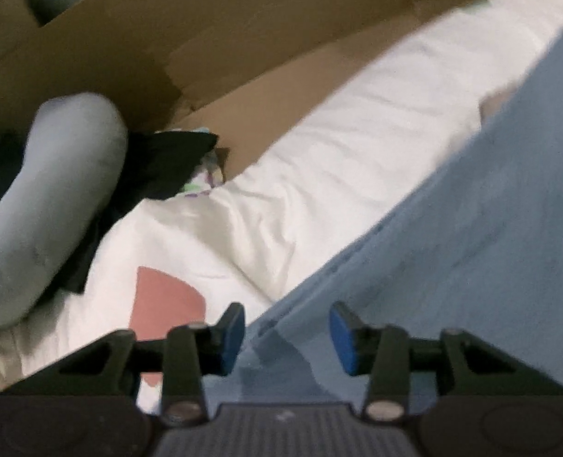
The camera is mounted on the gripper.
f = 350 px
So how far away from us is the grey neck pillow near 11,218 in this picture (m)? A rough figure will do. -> 0.20 m
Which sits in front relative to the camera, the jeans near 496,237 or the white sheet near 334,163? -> the jeans
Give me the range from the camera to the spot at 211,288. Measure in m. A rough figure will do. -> 0.22 m
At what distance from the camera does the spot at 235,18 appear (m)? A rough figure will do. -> 0.32 m
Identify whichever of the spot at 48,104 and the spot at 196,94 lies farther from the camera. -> the spot at 196,94
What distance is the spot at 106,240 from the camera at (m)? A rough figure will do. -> 0.24 m
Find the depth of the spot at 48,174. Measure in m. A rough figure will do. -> 0.22 m
